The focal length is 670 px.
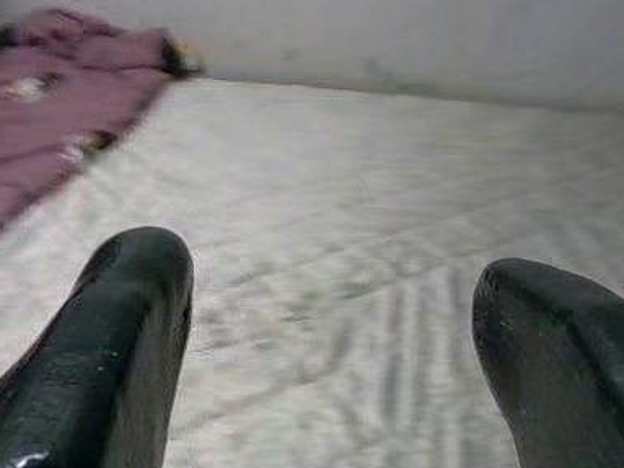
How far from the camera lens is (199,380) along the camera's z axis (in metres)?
0.641

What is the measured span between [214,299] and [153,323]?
27.40 inches

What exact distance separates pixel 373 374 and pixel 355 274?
180 millimetres

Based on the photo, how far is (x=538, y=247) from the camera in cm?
90.5

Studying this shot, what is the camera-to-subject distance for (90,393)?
61mm

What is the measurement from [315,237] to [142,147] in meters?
0.425

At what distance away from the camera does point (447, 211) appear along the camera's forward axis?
38.79 inches

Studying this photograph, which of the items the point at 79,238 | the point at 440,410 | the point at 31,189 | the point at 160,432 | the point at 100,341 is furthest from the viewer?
the point at 31,189

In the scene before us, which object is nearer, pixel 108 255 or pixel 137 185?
pixel 108 255

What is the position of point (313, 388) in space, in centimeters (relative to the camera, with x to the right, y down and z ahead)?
(0.0, 14.9, 64.0)

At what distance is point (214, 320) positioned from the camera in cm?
72.5

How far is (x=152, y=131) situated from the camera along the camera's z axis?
3.997 ft

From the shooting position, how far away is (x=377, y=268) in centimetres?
83.7

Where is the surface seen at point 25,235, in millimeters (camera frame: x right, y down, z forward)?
(-382, 2, 868)

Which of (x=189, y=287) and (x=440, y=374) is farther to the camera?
(x=440, y=374)

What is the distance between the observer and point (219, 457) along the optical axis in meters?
0.560

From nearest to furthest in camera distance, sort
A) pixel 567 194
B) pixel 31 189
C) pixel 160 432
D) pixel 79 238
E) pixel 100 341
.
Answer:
pixel 100 341 < pixel 160 432 < pixel 79 238 < pixel 31 189 < pixel 567 194

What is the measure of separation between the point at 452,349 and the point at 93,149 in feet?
2.312

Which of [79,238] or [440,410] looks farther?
[79,238]

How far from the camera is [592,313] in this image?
7.6 cm

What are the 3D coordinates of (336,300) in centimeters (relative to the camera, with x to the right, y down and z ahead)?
(2.7, 7.8, 77.2)

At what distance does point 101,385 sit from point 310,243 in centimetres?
82.0

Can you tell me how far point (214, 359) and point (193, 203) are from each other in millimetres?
352
